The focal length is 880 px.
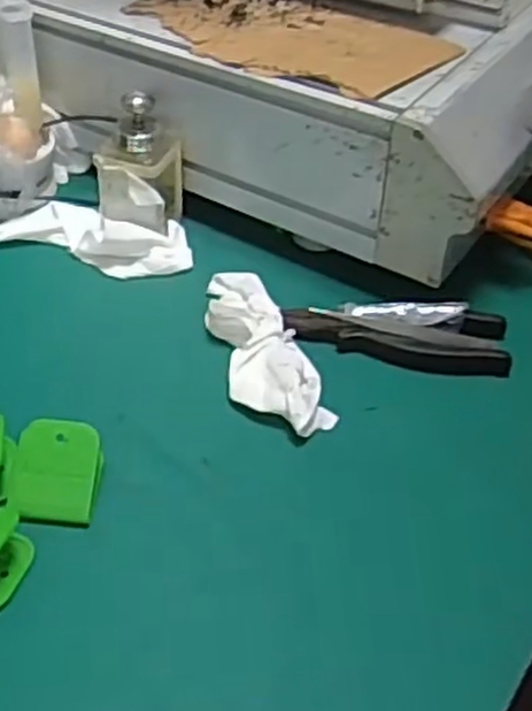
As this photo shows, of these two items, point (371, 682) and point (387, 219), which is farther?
point (387, 219)

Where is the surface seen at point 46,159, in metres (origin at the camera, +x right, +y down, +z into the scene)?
(-0.185, -0.165, 0.717)

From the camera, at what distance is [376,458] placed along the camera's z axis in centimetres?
54.1

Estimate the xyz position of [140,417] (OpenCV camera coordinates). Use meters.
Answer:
(-0.080, 0.039, 0.563)

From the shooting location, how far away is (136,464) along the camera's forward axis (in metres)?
0.53

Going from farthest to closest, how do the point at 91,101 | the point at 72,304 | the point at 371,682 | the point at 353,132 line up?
the point at 91,101
the point at 72,304
the point at 353,132
the point at 371,682

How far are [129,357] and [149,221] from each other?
0.424 feet

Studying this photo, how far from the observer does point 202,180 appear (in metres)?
0.69

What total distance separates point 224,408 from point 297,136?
0.20m

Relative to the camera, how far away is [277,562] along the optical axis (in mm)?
493

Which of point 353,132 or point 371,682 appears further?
point 353,132

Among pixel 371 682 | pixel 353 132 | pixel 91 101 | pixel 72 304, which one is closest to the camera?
pixel 371 682

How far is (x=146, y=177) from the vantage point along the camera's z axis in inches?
25.40

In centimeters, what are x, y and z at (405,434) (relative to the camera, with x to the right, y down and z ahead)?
(8.4, 4.7, 55.6)

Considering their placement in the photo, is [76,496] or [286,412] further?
[286,412]

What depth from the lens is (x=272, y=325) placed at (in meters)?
0.60

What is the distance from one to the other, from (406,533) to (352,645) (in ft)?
0.22

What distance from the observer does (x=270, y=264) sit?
0.69 meters

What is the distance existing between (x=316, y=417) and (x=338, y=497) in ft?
0.19

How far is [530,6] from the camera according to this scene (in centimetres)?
67.9

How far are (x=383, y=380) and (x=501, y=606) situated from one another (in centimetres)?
16.8

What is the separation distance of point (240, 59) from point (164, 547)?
0.34 m

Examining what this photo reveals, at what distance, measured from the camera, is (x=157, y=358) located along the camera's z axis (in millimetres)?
599
